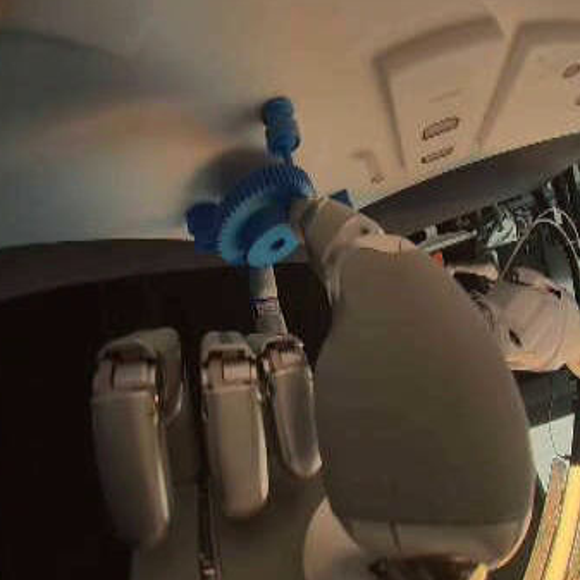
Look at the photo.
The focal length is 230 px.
What is the depth value of the small blue peg at [277, 119]? (Unit: inches) Leave out the unit.
Answer: 3
What is the depth value of point [498, 112]? (Unit: inches) Leave out the unit.
Answer: 3
What is the depth value of point [312, 126]? (Unit: inches) Leave out the unit.
Answer: 4
